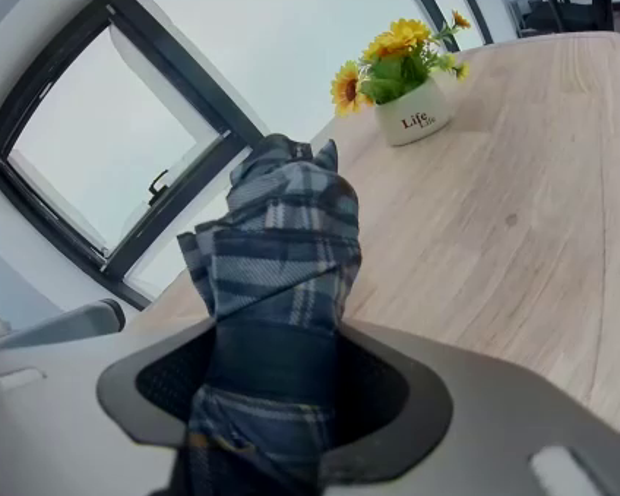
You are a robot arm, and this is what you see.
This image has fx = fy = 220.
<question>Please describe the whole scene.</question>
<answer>A gripper in the foreground is positioned around a folded bundle of blue plaid fabric. Behind it is a light wooden surface with a white pot of yellow flowers. Dark-framed windows appear on the left, and the view is tilted.</answer>
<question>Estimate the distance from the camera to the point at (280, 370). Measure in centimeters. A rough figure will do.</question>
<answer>8 cm</answer>
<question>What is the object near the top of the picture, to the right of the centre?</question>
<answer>It is a white pot holding yellow flowers with green leaves.</answer>
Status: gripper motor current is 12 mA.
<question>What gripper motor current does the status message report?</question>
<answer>The reported gripper motor current is 12 mA.</answer>
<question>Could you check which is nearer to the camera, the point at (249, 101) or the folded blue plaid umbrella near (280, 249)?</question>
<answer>the folded blue plaid umbrella near (280, 249)</answer>
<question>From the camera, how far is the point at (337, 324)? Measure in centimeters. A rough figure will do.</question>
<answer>10 cm</answer>
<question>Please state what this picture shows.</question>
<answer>The picture shows a bundle of dark blue plaid fabric at a gripper above a light wooden surface, with a pot of yellow flowers and windows beyond.</answer>
